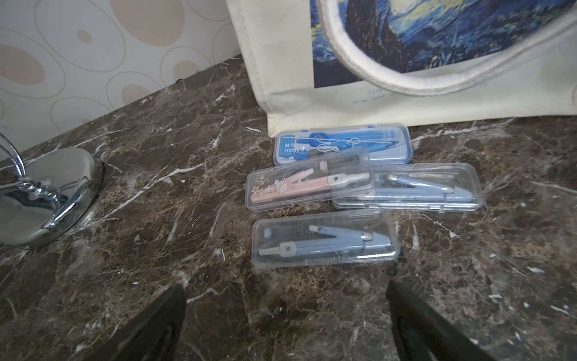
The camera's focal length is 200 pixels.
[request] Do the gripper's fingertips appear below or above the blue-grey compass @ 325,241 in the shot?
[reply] below
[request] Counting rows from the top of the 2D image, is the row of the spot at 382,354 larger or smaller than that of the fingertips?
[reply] larger
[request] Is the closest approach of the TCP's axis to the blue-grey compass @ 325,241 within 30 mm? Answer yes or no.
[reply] no
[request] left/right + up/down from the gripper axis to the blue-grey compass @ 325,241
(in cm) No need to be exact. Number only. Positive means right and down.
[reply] (4, 5)
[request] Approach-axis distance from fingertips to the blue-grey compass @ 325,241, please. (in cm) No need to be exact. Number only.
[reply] 9
